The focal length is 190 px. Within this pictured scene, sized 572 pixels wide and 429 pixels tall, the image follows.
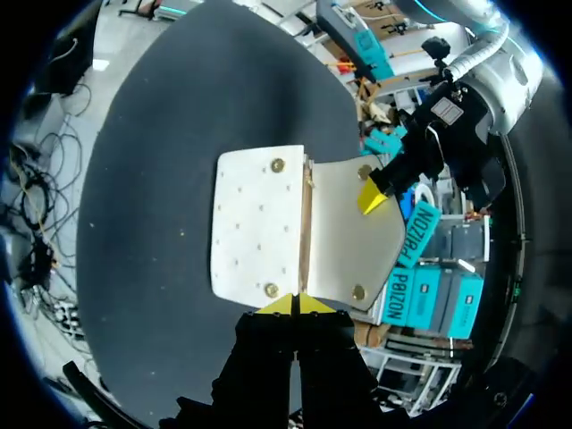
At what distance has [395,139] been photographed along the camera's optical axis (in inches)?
79.22

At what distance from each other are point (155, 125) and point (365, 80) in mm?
3835

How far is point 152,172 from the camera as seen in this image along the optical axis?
192 millimetres

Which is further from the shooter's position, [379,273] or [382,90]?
[382,90]

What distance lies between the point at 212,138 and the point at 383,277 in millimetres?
306

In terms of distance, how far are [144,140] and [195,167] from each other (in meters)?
0.09

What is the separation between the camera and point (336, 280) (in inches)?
8.92

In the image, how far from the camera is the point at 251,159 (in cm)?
23.4

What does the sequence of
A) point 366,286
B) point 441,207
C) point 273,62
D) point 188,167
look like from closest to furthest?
point 366,286 < point 188,167 < point 273,62 < point 441,207

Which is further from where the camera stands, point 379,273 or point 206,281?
point 206,281

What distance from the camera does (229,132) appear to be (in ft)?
0.91

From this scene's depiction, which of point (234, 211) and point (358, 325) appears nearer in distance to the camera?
point (234, 211)

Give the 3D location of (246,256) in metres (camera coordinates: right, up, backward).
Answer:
(-0.062, -0.043, -0.227)

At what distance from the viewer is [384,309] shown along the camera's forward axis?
951 millimetres

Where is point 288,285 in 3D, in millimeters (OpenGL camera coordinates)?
(-9, -71, -204)

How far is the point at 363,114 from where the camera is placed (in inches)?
94.64

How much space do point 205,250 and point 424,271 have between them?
1033 mm

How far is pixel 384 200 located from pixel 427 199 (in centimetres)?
129.9

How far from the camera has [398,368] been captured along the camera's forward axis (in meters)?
1.81

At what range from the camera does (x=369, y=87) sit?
8.844ft

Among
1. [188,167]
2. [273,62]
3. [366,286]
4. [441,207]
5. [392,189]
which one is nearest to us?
[392,189]

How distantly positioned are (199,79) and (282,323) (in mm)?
361

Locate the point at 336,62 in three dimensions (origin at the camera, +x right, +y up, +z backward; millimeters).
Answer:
(595, 2365, -2005)
